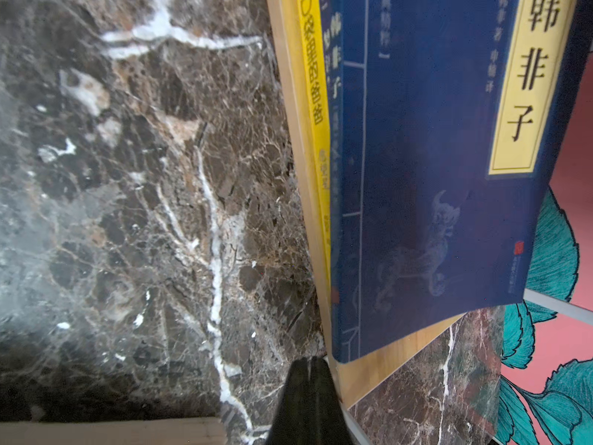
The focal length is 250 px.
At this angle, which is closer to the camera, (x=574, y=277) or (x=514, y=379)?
(x=574, y=277)

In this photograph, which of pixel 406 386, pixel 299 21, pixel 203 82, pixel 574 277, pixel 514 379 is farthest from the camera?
pixel 514 379

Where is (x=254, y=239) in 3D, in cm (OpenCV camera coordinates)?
(-2.5, 1.0, 15.4)

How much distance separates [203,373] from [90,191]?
0.112m

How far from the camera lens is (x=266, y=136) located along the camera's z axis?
14.7 cm

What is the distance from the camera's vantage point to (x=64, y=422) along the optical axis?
0.405ft

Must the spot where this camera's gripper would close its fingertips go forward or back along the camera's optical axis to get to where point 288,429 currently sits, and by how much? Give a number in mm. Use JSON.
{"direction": "back", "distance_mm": 33}

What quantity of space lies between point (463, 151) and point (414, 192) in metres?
0.032

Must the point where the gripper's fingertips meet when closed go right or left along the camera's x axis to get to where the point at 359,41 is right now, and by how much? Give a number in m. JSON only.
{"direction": "right", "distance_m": 0.021}

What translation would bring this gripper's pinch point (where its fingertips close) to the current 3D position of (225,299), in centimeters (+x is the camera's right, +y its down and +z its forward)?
(-4.5, -1.0, 5.9)

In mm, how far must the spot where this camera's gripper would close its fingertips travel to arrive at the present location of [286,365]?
101

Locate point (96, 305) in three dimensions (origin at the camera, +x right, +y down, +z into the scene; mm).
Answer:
(-95, 37, 122)

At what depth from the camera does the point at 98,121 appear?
11.2 centimetres

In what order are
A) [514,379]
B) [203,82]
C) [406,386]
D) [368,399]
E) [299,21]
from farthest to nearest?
[514,379] > [406,386] > [368,399] > [203,82] > [299,21]

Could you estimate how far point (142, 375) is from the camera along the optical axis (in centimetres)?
13.7

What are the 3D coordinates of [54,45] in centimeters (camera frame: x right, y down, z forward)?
(-9.3, -6.4, 10.2)

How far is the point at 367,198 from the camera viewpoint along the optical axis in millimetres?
108

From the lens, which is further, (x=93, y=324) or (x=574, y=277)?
(x=574, y=277)

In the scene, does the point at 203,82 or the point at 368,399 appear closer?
the point at 203,82

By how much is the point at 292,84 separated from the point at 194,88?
0.166ft

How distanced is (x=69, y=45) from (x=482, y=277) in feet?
0.728

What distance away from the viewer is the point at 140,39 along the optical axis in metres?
0.114

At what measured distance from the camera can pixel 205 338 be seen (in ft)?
0.491

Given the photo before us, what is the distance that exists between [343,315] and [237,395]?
0.104m

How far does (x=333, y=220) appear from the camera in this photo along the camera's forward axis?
4.27 inches

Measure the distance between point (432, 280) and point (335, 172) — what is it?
0.078 metres

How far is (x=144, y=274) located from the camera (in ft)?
0.425
